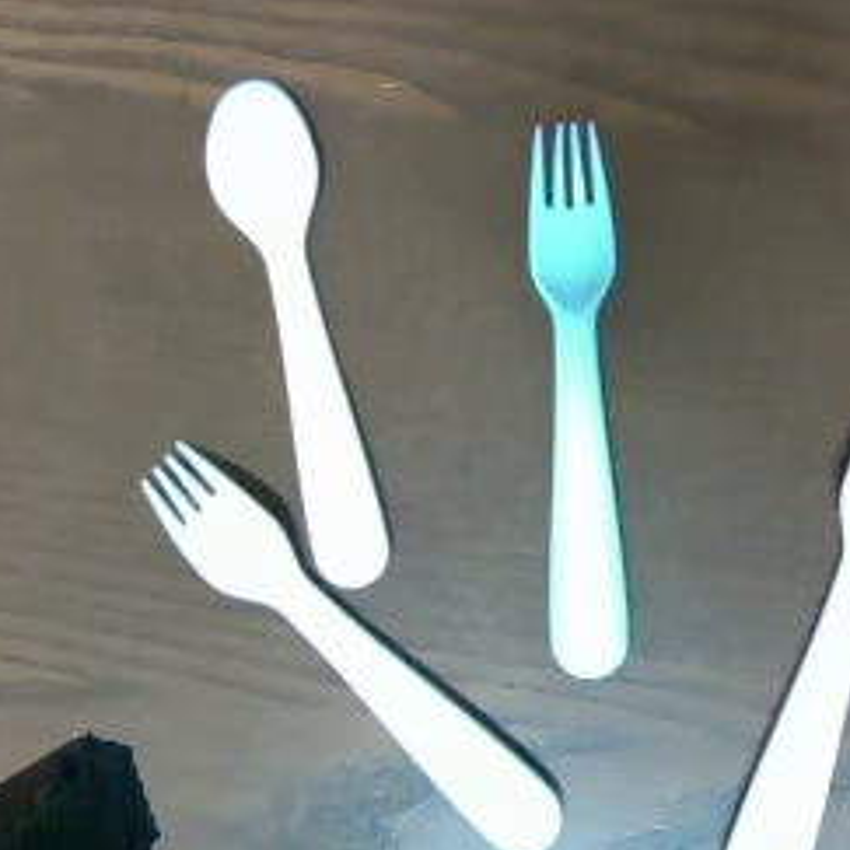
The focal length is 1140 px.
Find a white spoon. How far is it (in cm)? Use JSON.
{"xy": [299, 327], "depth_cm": 34.6}
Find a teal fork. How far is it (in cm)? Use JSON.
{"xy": [578, 400], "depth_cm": 33.6}
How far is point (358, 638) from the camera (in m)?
0.333
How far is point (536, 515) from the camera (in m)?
0.335
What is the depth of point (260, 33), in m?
0.359
